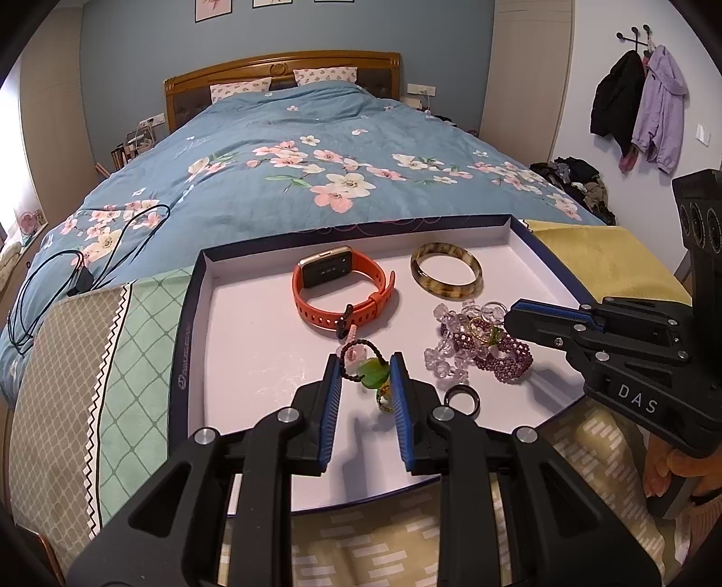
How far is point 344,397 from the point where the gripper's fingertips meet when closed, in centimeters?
3.4

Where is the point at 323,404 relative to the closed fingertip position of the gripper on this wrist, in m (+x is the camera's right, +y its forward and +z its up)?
(-0.014, -0.043, -0.004)

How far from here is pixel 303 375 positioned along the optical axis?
158 mm

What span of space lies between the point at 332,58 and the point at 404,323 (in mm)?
2145

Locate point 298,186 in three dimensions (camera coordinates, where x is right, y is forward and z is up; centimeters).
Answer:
(-11.2, 44.5, 18.0)

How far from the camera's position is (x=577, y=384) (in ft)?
0.496

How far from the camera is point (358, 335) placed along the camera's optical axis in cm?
18.0

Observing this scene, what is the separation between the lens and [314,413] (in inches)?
3.30

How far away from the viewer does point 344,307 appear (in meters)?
0.197

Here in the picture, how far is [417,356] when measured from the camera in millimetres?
171

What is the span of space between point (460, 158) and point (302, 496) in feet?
3.092

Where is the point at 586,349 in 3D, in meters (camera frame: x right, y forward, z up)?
(0.102, 0.095, -0.027)

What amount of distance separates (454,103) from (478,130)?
1.271 ft

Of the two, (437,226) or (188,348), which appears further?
(437,226)

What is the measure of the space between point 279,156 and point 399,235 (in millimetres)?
467

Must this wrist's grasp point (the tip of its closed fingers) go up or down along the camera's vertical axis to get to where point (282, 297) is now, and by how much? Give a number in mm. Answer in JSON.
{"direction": "up", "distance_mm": 30}

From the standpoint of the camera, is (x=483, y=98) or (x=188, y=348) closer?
(x=188, y=348)

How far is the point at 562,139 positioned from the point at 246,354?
6.996 ft

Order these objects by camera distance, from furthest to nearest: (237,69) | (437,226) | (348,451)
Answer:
(237,69) → (437,226) → (348,451)

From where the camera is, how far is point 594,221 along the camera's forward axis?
559 millimetres

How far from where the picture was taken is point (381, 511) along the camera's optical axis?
10.5cm

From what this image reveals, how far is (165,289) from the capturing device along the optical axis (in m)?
0.200

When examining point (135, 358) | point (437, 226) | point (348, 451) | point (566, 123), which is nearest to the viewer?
point (348, 451)

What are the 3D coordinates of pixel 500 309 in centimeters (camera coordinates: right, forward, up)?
(9.8, 18.3, -1.3)

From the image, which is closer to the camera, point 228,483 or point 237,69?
point 228,483

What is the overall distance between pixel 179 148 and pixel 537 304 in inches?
47.53

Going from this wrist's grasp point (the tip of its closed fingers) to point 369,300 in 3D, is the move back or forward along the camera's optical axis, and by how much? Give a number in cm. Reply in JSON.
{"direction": "forward", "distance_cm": 4.8}
